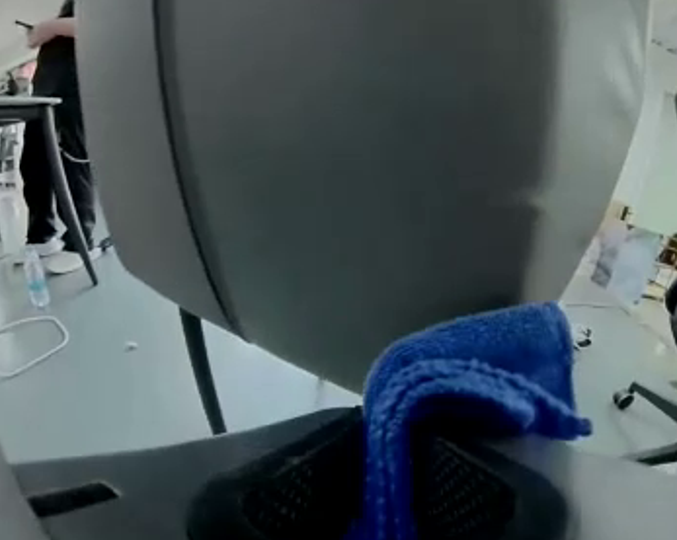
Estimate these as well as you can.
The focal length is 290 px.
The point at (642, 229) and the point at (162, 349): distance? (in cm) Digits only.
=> 368.8
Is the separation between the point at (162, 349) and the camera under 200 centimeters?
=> yep
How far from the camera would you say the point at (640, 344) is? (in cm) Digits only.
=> 102.3
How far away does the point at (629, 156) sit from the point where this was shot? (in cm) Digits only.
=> 215.5
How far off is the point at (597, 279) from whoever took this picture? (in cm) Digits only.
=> 232.3
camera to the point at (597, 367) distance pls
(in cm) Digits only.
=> 85.8
